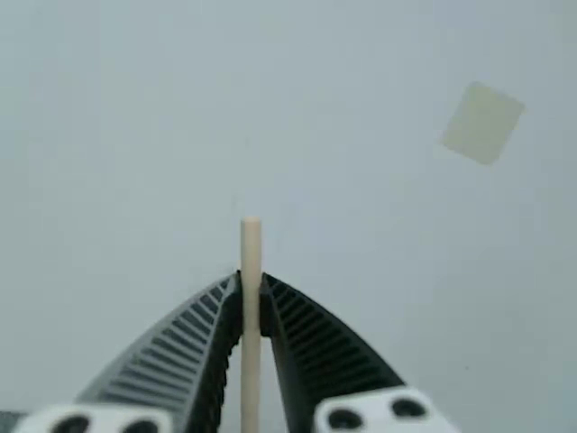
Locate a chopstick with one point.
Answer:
(251, 238)

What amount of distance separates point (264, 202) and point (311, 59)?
0.337ft

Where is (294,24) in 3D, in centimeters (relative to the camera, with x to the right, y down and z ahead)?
(0.4, -12.8, 27.0)

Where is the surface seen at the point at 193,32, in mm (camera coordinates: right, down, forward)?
(-61, -121, 266)

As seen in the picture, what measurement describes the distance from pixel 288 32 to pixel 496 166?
0.601ft

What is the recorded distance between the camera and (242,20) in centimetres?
26.7

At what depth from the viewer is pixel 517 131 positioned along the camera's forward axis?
304mm

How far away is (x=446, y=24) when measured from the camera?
279 millimetres

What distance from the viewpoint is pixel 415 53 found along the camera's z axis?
0.282m

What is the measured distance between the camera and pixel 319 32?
27.3 cm

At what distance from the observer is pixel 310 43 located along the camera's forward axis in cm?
27.4

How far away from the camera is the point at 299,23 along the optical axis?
270 mm

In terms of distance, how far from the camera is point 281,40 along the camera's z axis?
0.892 feet
